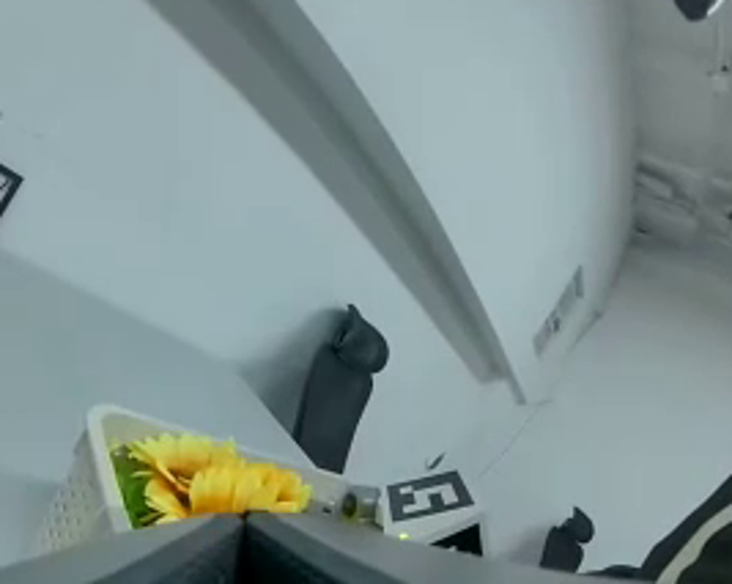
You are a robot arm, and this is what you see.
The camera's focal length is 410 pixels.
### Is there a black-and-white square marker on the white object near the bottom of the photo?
Yes, there is.

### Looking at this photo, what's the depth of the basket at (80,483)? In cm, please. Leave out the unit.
16.2

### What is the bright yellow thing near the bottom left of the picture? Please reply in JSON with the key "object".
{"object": "sunflower-like flowers"}

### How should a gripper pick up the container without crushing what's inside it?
Grip it gently by the rim.

